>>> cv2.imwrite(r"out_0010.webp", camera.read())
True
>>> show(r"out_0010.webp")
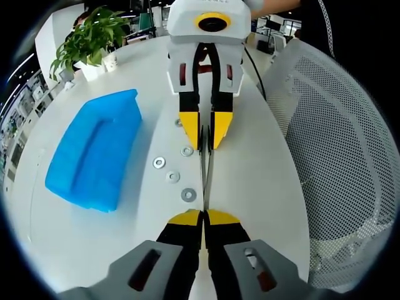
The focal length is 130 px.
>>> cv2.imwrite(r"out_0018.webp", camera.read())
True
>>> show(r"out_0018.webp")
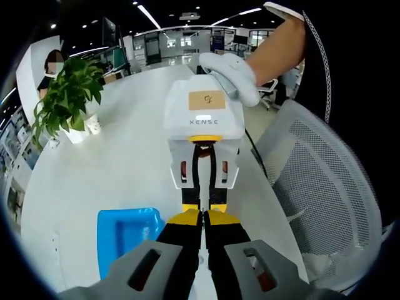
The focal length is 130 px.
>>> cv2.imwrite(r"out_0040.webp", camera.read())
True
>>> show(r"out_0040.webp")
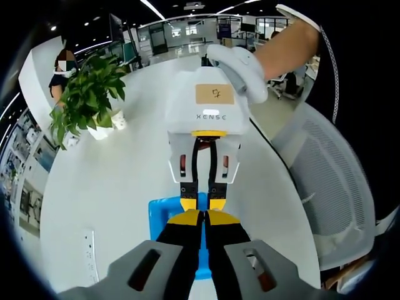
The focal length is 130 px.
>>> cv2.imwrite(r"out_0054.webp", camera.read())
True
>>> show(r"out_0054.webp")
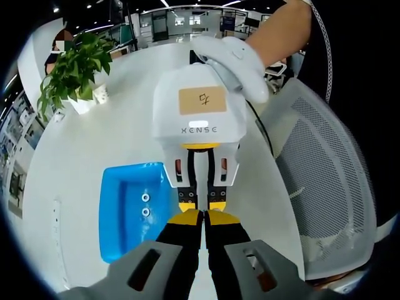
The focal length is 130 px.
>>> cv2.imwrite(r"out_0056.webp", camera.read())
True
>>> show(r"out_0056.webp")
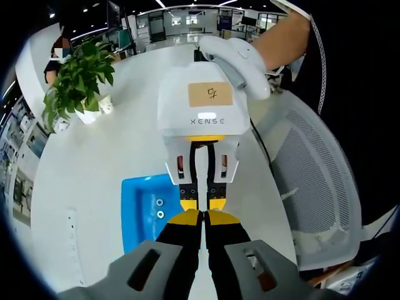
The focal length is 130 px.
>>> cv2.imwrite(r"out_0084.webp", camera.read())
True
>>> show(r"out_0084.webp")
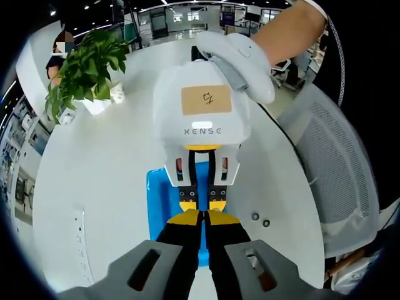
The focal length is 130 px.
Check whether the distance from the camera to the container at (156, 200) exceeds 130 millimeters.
yes

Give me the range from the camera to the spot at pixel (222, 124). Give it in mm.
65 millimeters

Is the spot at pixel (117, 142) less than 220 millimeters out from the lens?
no

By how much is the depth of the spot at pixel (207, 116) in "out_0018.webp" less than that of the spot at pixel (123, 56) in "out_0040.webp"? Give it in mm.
877 millimeters

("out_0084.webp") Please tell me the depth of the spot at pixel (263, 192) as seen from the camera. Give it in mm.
239 millimeters

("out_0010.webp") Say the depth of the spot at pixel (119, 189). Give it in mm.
129 millimeters

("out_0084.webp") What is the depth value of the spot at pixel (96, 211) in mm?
213 millimeters

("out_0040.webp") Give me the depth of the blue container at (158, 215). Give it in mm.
251 millimeters

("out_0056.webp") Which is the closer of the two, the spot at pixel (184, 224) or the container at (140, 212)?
the spot at pixel (184, 224)

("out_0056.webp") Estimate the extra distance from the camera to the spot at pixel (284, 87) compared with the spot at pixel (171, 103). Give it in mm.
1676 millimeters

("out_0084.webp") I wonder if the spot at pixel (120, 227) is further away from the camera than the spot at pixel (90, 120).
no

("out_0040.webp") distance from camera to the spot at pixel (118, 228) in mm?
240 millimeters

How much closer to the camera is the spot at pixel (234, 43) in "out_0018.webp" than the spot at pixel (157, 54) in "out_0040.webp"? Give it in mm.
649 millimeters

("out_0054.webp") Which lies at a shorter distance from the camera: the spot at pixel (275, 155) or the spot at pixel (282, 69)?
the spot at pixel (275, 155)

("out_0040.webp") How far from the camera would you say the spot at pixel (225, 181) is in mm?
157 millimeters

